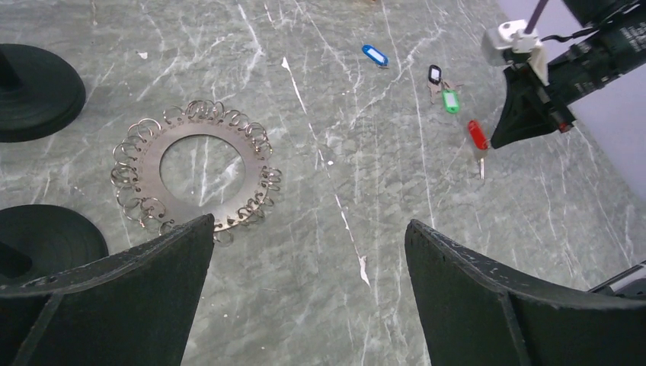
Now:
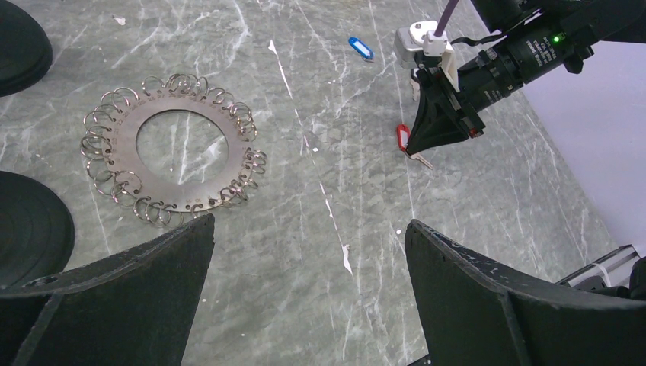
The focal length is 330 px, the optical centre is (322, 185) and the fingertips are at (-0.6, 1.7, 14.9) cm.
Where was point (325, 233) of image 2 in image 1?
[342, 246]
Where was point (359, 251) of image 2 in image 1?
[377, 262]
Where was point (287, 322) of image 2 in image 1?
[305, 335]
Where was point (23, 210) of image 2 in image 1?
[64, 239]
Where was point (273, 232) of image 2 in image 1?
[290, 248]
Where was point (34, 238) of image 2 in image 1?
[74, 264]
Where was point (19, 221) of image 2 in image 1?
[60, 250]
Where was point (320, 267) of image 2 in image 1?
[337, 279]
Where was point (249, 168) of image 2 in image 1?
[265, 186]
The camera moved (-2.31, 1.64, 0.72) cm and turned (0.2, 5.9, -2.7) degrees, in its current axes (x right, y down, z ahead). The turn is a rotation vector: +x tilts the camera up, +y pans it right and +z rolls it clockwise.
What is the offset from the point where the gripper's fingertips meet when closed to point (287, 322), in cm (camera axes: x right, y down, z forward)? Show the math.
Same point in image 1: (305, 335)
Lens distortion: small
Without the rotation = (305, 335) rotated by (-0.2, -5.9, 2.7) degrees = (263, 336)
Shift in x = 263 - 287 = -24 px
Pixels from centre = 263 - 322 = -59 px
Depth = (focal length * move right - pixels from centre * move ahead) / shift = (330 * (-2.31) - (-59) * 0.72) / (-24) = (-762.3 - (-42.48)) / (-24) = -719.82 / (-24) = 30.0 cm
Right of the camera = (x - centre x) * depth / focal length = (287 - 322) * 30.0 / 330 = -3.2 cm
Down from the camera = (y - centre y) * depth / focal length = (322 - 185) * 30.0 / 330 = 12.5 cm
Offset = (right, down, depth) - fingertips = (-3.2, 12.5, 30.0) - (-0.6, 1.7, 14.9) = (-2.6, 10.8, 15.1) cm
Between the fingers? no
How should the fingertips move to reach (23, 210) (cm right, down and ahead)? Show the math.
Same point in image 1: (64, 239)
Lens distortion: small
Without the rotation = (64, 239) rotated by (-0.2, -5.9, 2.7) degrees = (1, 231)
Shift in x = 1 - 23 = -22 px
Pixels from centre = 1 - 322 = -321 px
Depth = (focal length * move right - pixels from centre * move ahead) / shift = (330 * (-2.31) - (-321) * 0.72) / (-22) = (-762.3 - (-231.12)) / (-22) = -531.18 / (-22) = 24.1 cm
Right of the camera ≈ -22.1 cm
Down from the camera ≈ 1.9 cm
Offset = (right, down, depth) - fingertips = (-22.1, 1.9, 24.1) - (-0.6, 1.7, 14.9) = (-21.5, 0.2, 9.2) cm
Between the fingers? no
